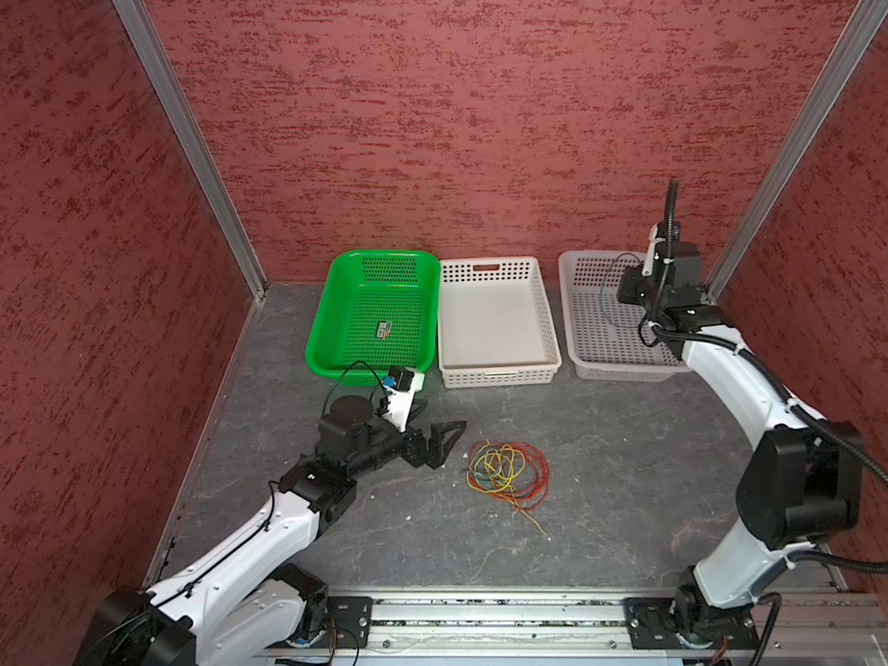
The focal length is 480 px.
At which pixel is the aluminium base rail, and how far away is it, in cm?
(404, 624), 76.3 cm
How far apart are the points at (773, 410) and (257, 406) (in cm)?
93.2
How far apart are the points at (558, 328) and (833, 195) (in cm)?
56.7
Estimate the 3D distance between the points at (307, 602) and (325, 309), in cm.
60.0
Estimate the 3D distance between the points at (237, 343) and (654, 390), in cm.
99.9
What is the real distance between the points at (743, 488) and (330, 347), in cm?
83.8
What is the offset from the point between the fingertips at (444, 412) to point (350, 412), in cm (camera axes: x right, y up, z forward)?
-11.7, 2.9, -17.0
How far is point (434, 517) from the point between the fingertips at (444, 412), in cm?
21.5
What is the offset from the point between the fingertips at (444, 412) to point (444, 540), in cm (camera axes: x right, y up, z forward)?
-0.2, -23.2, 4.2
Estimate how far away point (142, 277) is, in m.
0.82
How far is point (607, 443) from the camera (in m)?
0.96
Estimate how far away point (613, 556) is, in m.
0.83
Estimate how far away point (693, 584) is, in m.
0.68
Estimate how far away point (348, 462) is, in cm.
62.3
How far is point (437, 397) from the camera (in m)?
1.03
